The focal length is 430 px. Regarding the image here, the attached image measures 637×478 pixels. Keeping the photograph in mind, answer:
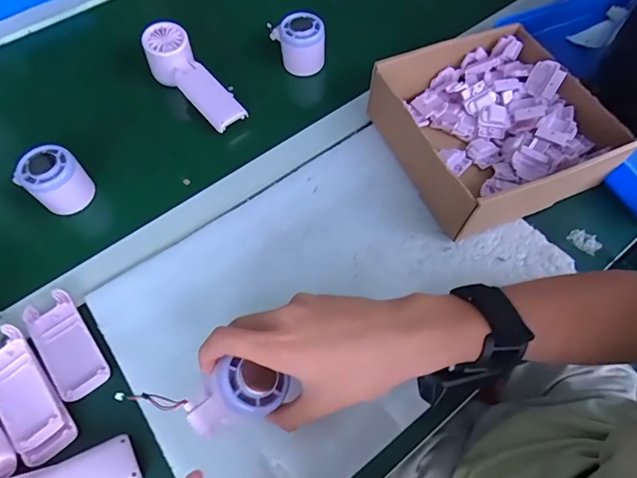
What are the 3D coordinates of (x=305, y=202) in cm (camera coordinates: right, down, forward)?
(-1.5, -4.0, 47.5)

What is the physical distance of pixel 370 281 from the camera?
429 mm

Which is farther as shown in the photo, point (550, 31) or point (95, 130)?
point (95, 130)

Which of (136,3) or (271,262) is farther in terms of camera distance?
(136,3)

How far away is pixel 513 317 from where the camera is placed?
0.282 metres

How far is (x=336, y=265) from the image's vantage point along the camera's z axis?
0.435 metres

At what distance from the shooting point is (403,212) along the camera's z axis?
18.38 inches

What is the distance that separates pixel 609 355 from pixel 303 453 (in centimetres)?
25.0

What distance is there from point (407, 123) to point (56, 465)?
434 mm

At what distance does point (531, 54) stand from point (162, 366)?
20.74 inches

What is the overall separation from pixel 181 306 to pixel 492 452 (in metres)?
0.353

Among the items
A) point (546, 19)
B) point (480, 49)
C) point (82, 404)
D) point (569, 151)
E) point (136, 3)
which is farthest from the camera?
point (136, 3)

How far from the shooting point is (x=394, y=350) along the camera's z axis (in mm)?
277

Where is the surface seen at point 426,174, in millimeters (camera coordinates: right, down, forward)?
(110, -66, 441)

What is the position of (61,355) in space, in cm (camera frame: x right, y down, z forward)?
(-23.2, 10.5, 39.0)

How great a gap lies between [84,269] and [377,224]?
305 millimetres

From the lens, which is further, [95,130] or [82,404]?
[95,130]

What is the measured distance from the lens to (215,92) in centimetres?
54.0

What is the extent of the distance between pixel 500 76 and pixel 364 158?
190mm

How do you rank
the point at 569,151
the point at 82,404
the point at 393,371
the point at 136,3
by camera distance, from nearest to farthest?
the point at 393,371 → the point at 82,404 → the point at 569,151 → the point at 136,3

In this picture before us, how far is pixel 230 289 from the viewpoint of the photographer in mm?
418

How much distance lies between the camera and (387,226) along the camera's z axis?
456 mm

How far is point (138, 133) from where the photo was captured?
805mm
